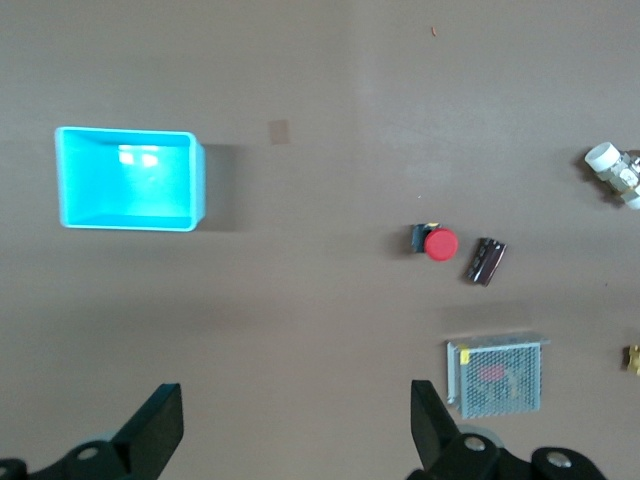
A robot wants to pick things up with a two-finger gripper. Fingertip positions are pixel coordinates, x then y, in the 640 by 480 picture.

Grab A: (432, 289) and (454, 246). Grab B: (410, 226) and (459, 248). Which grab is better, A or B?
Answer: B

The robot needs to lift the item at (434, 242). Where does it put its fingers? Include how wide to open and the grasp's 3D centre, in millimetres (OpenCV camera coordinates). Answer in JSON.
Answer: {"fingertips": [[423, 263], [444, 219]], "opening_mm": 59, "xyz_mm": [135, -4, 472]}

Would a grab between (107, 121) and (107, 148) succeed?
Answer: Yes

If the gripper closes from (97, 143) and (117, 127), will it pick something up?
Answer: No

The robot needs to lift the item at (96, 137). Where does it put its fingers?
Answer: [[139, 124], [139, 148]]

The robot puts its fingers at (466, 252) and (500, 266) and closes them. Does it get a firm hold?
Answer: Yes

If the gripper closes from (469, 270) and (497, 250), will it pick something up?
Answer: No

